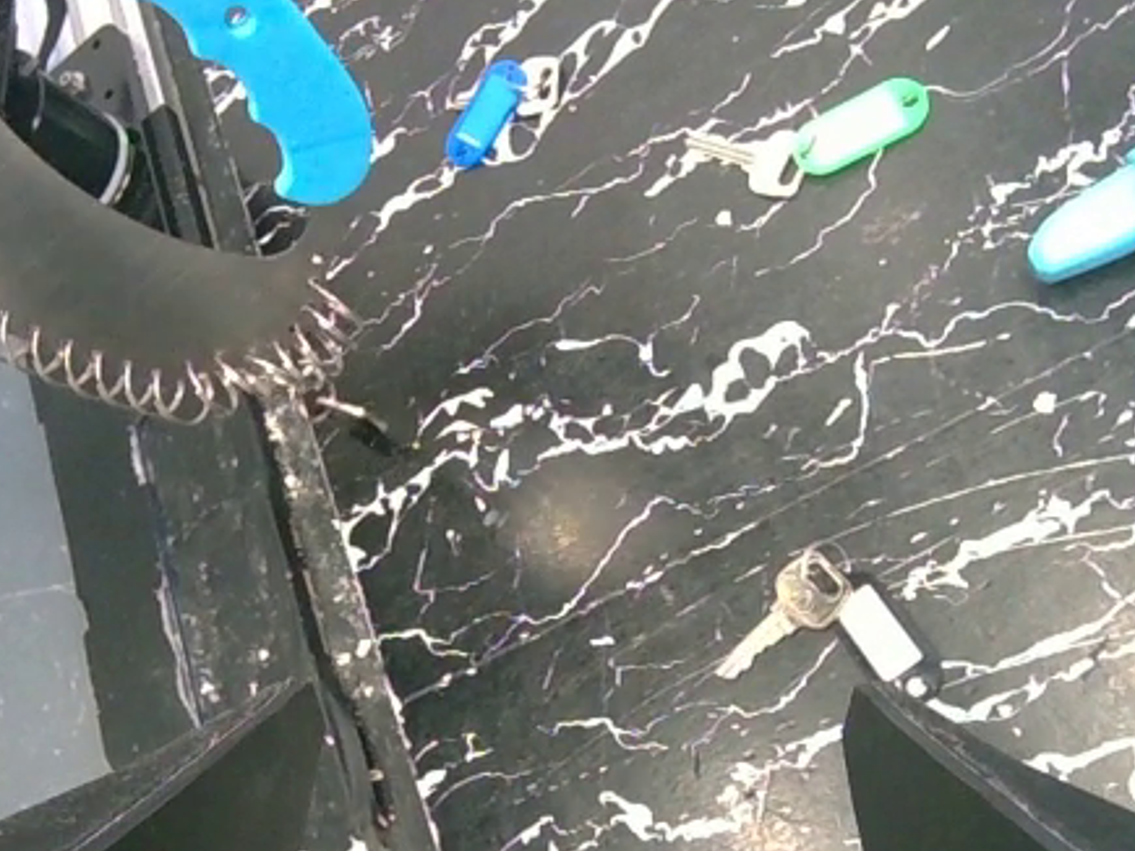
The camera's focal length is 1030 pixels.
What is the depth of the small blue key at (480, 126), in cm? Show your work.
Physical span ≈ 4.9 cm
Opposite edges: (458, 164), (518, 63)
Apparent span = sqrt((518 - 458)^2 + (164 - 63)^2) = 117 px
Depth = focal length * physical span / apparent span = 1030 * 4.9 / 117 = 43.1 cm
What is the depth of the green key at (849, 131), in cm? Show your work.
Physical span ≈ 5.0 cm
Opposite edges: (794, 160), (927, 93)
Apparent span = sqrt((927 - 794)^2 + (160 - 93)^2) = 149 px
Depth = focal length * physical span / apparent span = 1030 * 5.0 / 149 = 34.6 cm
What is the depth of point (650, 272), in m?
0.391
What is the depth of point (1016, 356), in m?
0.327
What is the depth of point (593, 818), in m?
0.357
